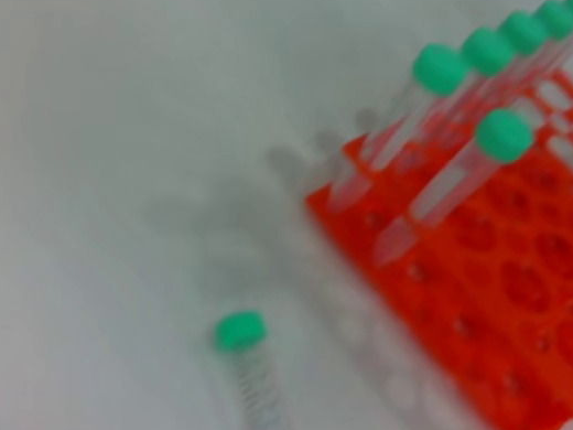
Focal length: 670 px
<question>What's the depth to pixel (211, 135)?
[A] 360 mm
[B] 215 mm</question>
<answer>[A] 360 mm</answer>
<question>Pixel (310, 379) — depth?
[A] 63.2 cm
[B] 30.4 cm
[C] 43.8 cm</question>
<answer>[B] 30.4 cm</answer>
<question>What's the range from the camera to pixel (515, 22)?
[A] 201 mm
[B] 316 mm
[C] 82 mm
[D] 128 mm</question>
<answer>[B] 316 mm</answer>
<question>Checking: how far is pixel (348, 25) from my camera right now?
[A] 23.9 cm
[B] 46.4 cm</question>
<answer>[B] 46.4 cm</answer>
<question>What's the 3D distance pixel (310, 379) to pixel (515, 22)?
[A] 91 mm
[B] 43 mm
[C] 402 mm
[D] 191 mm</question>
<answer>[D] 191 mm</answer>
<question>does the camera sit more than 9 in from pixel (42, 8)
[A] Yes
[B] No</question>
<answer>[A] Yes</answer>
